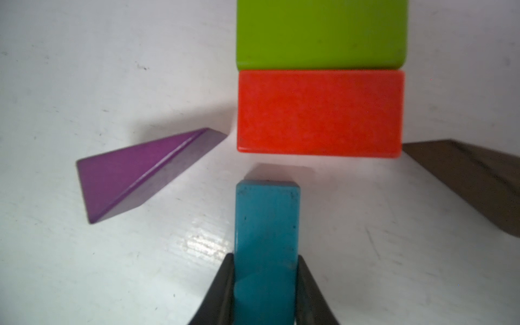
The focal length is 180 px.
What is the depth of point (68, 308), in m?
0.108
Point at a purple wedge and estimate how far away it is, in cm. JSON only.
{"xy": [135, 174], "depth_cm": 7.5}
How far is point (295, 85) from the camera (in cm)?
6.8
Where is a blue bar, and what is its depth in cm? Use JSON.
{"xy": [267, 219], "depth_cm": 8.1}
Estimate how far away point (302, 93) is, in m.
0.067
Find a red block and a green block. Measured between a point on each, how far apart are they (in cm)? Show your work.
Red block: pixel (319, 112), depth ~ 6.7 cm
Green block: pixel (320, 33), depth ~ 6.6 cm
Offset in the image plane ~ 2.6 cm
Depth offset = 6.7 - 6.6 = 0.1 cm
Total distance = sqrt(offset in the image plane**2 + depth offset**2) = sqrt(2.6**2 + 0.1**2) = 2.6 cm
